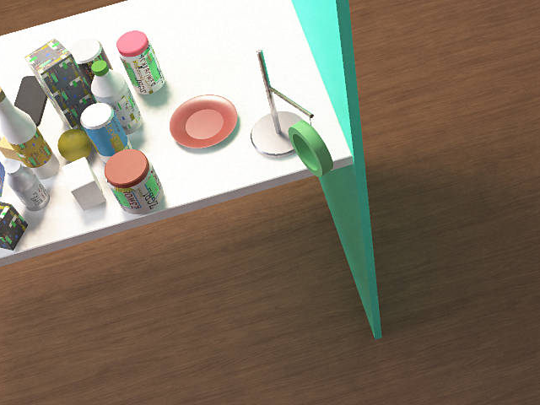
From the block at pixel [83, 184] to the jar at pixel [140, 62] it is 29cm.
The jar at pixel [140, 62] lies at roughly 155cm from the camera.
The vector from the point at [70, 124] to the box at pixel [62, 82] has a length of 11cm.
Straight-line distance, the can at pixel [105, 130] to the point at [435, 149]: 134cm.
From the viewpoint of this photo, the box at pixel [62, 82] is 148cm away.
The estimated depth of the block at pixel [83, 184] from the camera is 143cm.
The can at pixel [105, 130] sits 144cm from the camera.
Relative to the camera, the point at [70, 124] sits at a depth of 155cm.
